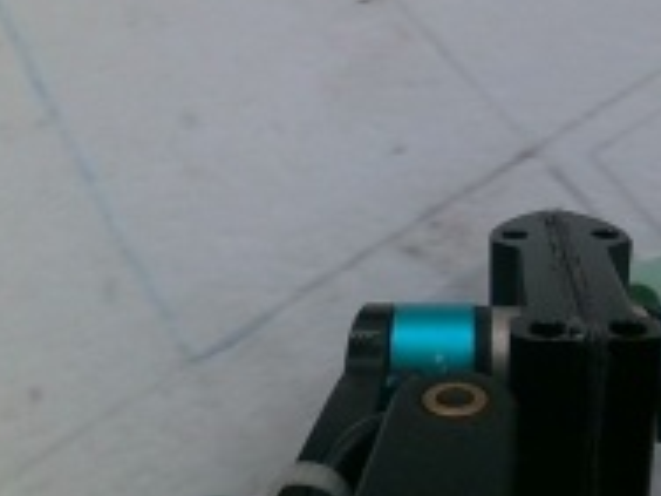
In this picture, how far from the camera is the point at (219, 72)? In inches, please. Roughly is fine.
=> 6
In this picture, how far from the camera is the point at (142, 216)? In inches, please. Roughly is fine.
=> 5
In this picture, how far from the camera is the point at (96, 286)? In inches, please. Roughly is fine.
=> 5
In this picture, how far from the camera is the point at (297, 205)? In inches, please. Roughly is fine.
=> 5
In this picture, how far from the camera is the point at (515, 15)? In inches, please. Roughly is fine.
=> 6
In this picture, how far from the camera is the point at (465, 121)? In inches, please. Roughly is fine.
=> 5
